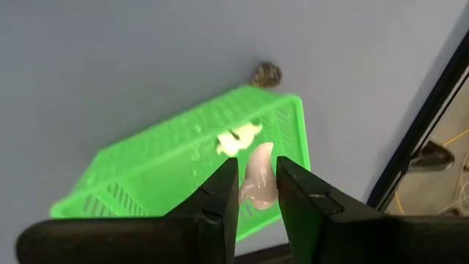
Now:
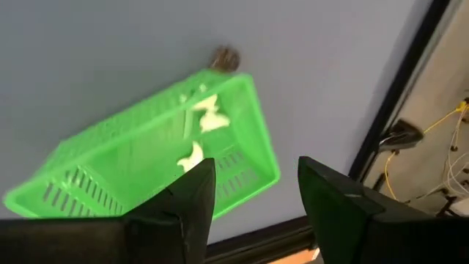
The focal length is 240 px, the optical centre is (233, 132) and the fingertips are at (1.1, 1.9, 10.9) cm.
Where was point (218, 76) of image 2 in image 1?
[263, 93]
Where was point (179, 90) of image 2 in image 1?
[224, 106]
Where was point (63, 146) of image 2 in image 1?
[102, 158]
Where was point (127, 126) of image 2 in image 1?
[171, 142]
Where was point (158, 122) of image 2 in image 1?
[205, 138]
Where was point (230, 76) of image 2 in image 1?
[277, 94]
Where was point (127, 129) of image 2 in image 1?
[171, 145]
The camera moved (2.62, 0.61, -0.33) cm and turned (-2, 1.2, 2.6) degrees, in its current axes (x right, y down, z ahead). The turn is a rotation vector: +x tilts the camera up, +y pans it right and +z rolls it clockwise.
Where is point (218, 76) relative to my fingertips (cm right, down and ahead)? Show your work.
In image 1: (263, 93)
Lens distortion: small
Without the rotation = (263, 93) rotated by (2, -1.2, -2.6) degrees = (256, 83)
Disparity in x = 256 - 218 = 38 px
Pixels from centre = 256 - 233 = 23 px
Depth = (focal length · move right - pixels from centre · move ahead) / disparity = (240 · 2.62 - 23 · (-0.33)) / 38 = (628.8 - (-7.59)) / 38 = 636.39 / 38 = 16.7 cm
Right of the camera = (x - centre x) · depth / focal length = (218 - 233) · 16.7 / 240 = -1.0 cm
Down from the camera = (y - centre y) · depth / focal length = (76 - 132) · 16.7 / 240 = -3.9 cm
Offset = (right, down, depth) - fingertips = (-1.0, -3.9, 16.7) - (1.1, 1.9, 10.9) = (-2.1, -5.8, 5.8) cm
Between the fingers? no
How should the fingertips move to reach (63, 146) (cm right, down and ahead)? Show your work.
In image 1: (102, 158)
Lens distortion: small
Without the rotation = (102, 158) rotated by (2, -1.2, -2.6) degrees = (97, 156)
Disparity in x = 97 - 63 = 34 px
Pixels from centre = 97 - 233 = -136 px
Depth = (focal length · move right - pixels from centre · move ahead) / disparity = (240 · 2.62 - (-136) · (-0.33)) / 34 = (628.8 - 44.88) / 34 = 583.92 / 34 = 17.2 cm
Right of the camera = (x - centre x) · depth / focal length = (63 - 233) · 17.2 / 240 = -12.2 cm
Down from the camera = (y - centre y) · depth / focal length = (146 - 132) · 17.2 / 240 = 1.0 cm
Offset = (right, down, depth) - fingertips = (-12.2, 1.0, 17.2) - (1.1, 1.9, 10.9) = (-13.3, -0.9, 6.3) cm
Between the fingers? no
